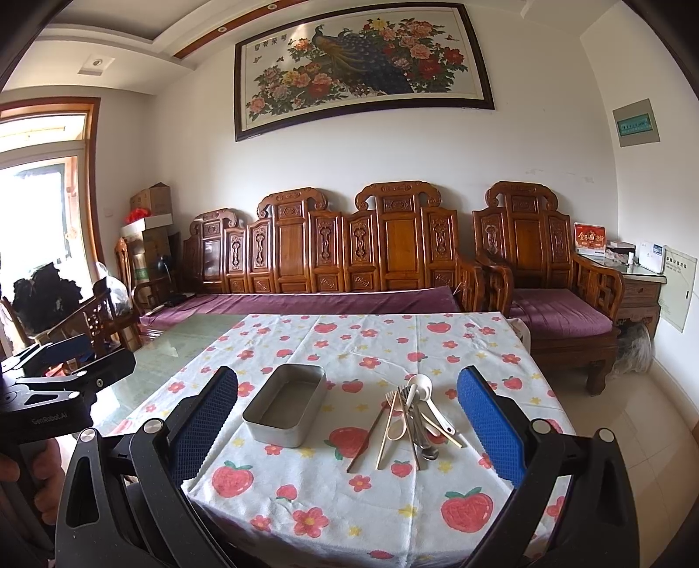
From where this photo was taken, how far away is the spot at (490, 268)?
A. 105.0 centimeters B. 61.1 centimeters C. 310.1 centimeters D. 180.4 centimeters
A. 105.0 centimeters
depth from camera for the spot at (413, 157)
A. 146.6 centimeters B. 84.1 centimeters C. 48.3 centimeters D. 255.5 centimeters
A. 146.6 centimeters
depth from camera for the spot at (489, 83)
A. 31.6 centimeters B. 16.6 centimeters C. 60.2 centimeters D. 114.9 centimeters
D. 114.9 centimeters
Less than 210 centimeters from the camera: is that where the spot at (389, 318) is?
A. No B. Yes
B. Yes
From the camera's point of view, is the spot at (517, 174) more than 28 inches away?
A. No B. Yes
B. Yes
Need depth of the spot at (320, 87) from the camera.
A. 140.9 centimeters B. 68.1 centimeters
A. 140.9 centimeters
